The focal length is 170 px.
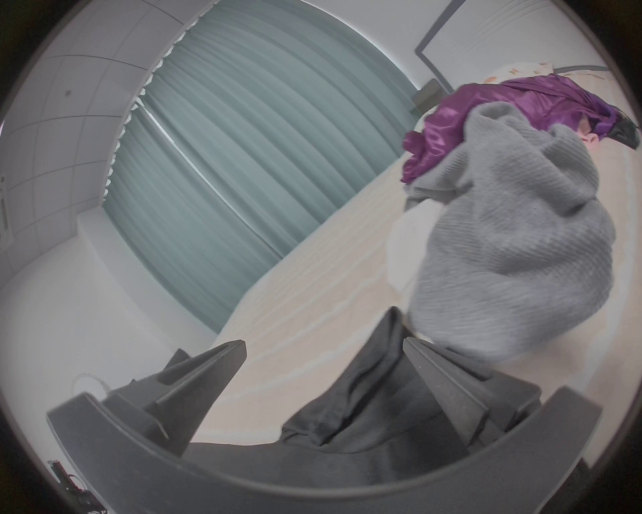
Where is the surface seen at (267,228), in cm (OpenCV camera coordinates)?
(-44.4, -24.2, 140.7)

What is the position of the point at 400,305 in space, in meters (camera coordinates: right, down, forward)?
(0.085, 0.051, 0.170)

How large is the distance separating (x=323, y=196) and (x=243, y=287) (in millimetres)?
1211

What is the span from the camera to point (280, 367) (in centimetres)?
23.7

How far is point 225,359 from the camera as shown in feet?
0.229

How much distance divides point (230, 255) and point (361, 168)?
1.390 m

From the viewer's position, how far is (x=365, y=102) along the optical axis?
3.232 feet

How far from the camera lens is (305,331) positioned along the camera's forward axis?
0.271 metres

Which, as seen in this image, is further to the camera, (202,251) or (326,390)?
(202,251)

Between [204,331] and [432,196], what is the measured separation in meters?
2.671

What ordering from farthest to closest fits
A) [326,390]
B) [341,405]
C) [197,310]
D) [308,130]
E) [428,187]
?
[197,310] → [308,130] → [428,187] → [326,390] → [341,405]

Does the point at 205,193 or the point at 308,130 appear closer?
the point at 308,130

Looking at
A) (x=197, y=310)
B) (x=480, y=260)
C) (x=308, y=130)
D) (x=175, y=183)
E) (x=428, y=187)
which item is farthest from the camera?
(x=197, y=310)

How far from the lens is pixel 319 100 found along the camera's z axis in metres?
0.979

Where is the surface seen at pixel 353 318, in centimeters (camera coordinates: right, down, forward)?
(4.2, 7.8, 21.3)

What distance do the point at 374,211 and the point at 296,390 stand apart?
0.447m

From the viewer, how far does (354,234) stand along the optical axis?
0.446 metres

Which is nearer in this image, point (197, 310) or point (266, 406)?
point (266, 406)

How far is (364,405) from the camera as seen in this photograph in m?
0.108

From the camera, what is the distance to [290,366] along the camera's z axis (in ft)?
0.735

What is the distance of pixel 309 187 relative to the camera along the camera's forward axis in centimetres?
125.8

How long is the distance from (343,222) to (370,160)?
0.837 meters

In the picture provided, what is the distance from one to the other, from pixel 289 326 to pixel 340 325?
0.476 ft
